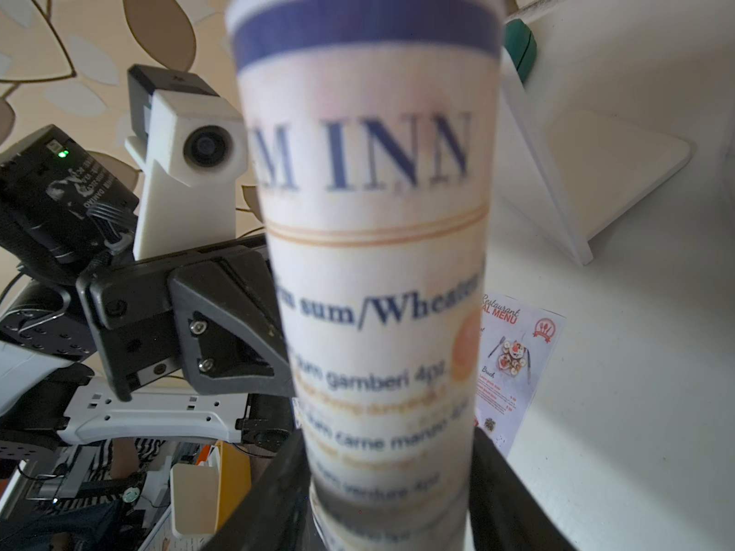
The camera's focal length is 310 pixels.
Looking at pixel (671, 45) and pixel (238, 466), the one further back is pixel (238, 466).
Looking at pixel (188, 185) and pixel (693, 97), the one further back is pixel (693, 97).
Looking at pixel (211, 288) and pixel (532, 334), the one further back is pixel (532, 334).
distance from pixel (238, 466) to pixel (532, 334) is roughly 68.4cm
The distance between the lens and pixel (653, 500) is 20.3cm.
